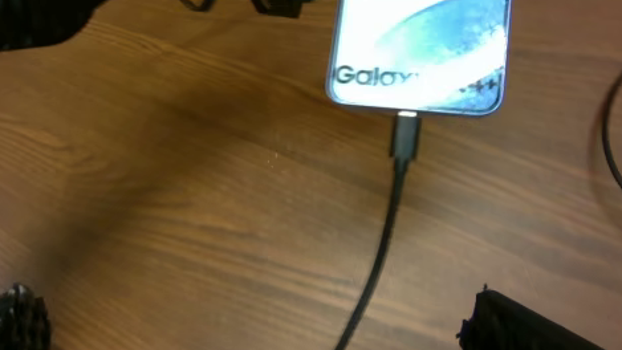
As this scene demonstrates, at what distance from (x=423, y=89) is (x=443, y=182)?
225 mm

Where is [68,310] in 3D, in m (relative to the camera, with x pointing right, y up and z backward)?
(-0.245, -0.138, -0.416)

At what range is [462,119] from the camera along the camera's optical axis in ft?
1.355

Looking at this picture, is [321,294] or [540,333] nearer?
[540,333]

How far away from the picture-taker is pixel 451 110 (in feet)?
0.617

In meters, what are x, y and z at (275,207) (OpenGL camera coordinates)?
(-0.035, -0.031, -0.416)

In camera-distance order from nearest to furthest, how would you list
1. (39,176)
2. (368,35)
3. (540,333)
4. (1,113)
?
(540,333), (368,35), (39,176), (1,113)

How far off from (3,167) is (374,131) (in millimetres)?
440

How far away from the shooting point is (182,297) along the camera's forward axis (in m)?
0.404

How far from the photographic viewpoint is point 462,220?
0.387m

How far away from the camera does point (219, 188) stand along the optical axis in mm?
430

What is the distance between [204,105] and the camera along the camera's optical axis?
18.24 inches

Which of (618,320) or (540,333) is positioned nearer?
(540,333)

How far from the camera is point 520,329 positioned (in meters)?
0.084

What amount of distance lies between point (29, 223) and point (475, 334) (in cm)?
50.0

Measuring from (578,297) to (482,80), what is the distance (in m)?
0.255

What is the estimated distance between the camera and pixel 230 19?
49.5cm

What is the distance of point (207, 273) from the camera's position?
40.6 cm

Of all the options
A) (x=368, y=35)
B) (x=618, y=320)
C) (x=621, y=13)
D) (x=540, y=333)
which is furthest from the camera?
(x=621, y=13)

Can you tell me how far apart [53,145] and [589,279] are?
547 millimetres

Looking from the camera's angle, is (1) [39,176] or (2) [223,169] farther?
(1) [39,176]

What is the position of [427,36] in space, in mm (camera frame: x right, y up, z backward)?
(50, 61, -191)

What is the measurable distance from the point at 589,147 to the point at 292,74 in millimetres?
277
